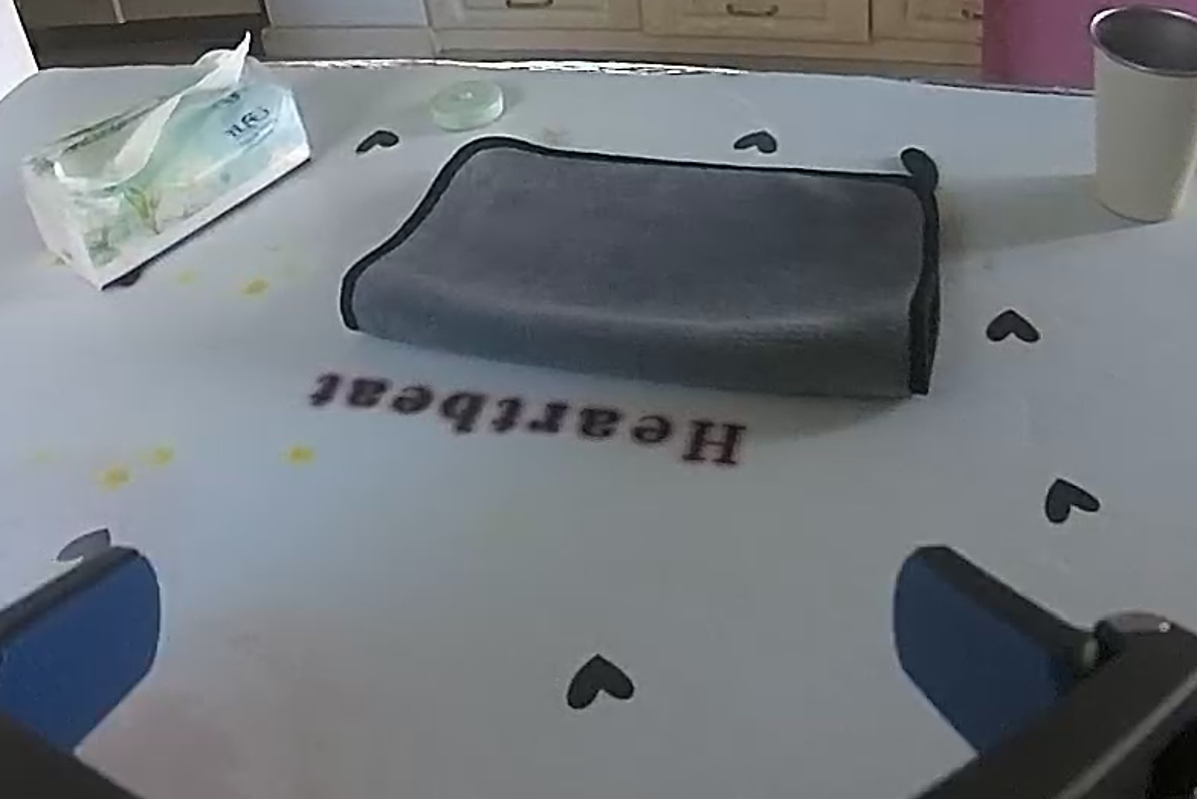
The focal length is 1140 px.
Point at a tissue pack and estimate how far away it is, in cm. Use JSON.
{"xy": [133, 184], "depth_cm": 66.8}
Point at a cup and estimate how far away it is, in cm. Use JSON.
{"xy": [1168, 101], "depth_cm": 52.6}
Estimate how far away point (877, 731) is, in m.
0.377
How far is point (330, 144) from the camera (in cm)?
78.3
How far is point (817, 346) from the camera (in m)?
0.509
